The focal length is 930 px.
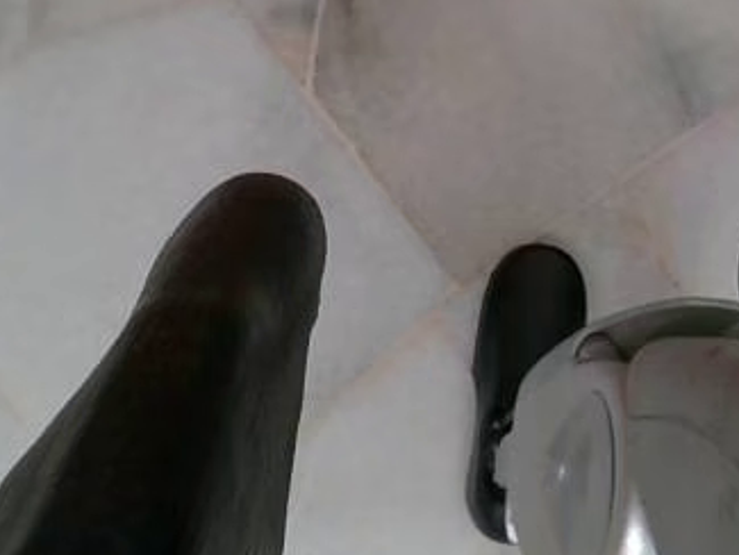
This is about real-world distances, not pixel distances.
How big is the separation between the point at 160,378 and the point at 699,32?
0.621 metres

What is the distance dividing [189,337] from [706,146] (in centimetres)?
60.4

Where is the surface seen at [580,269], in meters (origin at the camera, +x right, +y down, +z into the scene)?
(0.146, -0.006, 0.627)

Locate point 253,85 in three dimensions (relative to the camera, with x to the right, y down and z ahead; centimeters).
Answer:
(-7.9, -13.4, 64.2)

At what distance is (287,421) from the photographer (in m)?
0.096

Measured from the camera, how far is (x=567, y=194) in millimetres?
627

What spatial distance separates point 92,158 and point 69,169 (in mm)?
18

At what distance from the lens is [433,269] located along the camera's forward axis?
637 millimetres

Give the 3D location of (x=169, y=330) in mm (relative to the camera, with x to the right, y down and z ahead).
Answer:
(-15, 4, 74)

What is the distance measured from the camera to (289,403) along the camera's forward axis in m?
0.097

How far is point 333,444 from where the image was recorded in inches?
25.58

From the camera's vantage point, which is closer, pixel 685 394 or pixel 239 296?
pixel 239 296

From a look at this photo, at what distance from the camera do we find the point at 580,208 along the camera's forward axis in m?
0.627

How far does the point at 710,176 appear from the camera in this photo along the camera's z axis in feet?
2.026

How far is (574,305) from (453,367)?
9.5cm

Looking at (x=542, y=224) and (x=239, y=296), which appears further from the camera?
(x=542, y=224)

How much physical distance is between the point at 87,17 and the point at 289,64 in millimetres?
145

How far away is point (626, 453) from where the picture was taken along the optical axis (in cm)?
25.6

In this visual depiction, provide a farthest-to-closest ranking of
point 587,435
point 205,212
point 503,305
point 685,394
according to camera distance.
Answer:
point 503,305 → point 587,435 → point 685,394 → point 205,212

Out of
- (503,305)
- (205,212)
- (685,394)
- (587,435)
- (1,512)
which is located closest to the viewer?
(1,512)

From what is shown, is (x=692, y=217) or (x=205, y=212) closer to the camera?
(x=205, y=212)

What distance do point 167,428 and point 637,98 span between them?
0.603 meters

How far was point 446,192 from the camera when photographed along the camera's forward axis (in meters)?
0.634
